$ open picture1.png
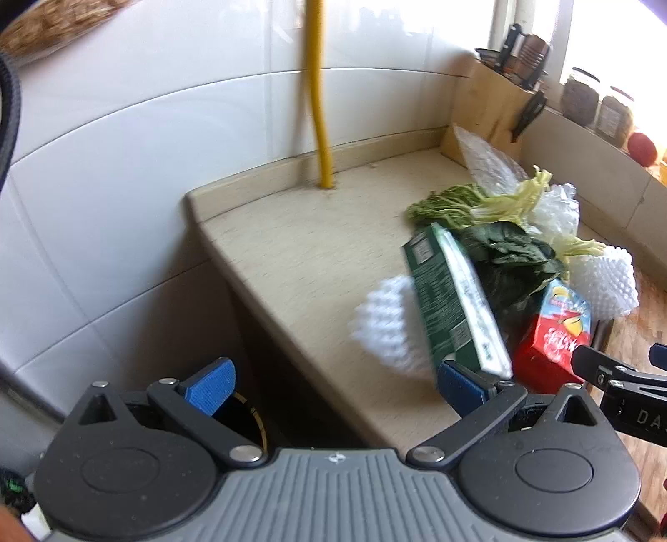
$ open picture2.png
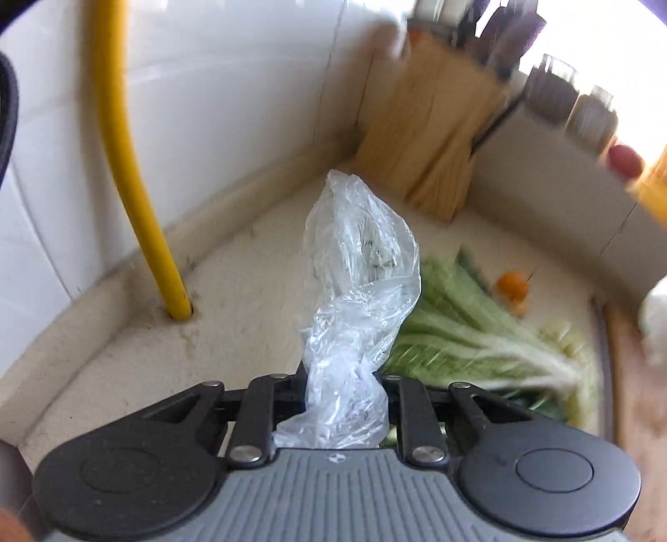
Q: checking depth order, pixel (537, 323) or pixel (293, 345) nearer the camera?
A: Pixel (293, 345).
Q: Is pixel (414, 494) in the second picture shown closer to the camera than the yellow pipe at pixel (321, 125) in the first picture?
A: Yes.
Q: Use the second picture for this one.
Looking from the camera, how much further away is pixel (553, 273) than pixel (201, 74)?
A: 20.3 centimeters.
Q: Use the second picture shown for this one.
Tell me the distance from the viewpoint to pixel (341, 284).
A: 13.3 centimeters.
